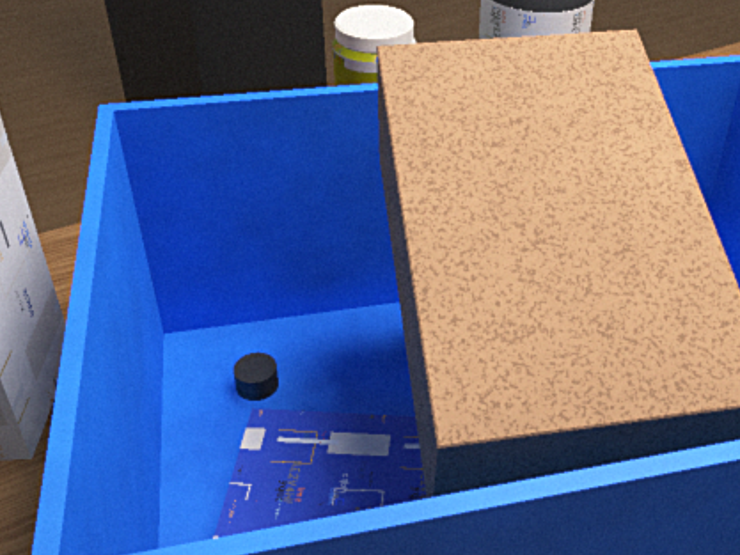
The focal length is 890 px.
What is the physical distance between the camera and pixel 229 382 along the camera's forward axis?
57.2cm

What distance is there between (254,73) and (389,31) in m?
1.662

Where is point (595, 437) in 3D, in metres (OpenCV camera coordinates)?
(0.086, 0.061, 0.336)

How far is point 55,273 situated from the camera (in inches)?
26.15

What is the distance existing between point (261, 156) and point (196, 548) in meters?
0.292

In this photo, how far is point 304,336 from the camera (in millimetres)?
602

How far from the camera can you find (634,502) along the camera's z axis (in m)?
0.307

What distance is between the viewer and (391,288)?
61.5 cm

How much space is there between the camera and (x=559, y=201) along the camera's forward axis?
0.384m

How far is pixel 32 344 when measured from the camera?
537 millimetres

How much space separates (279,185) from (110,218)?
0.401 ft

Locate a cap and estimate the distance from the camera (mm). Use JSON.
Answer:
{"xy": [256, 376], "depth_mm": 552}

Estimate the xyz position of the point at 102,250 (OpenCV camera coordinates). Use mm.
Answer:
(-120, -12, 419)

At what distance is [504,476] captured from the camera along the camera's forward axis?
359mm
